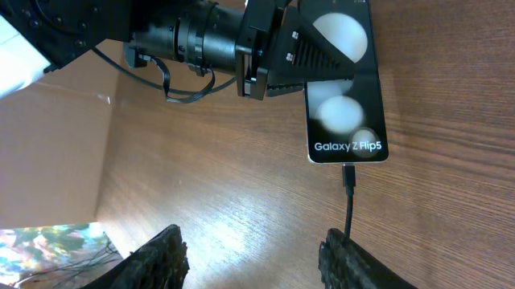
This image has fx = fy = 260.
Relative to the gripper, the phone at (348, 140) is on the right.
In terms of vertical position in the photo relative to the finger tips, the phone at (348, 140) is further up.
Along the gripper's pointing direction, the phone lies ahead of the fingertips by 5.4 inches.
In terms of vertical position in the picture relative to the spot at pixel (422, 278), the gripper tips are further up.
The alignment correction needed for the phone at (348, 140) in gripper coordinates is 3.1 inches to the right and 0.8 inches down.
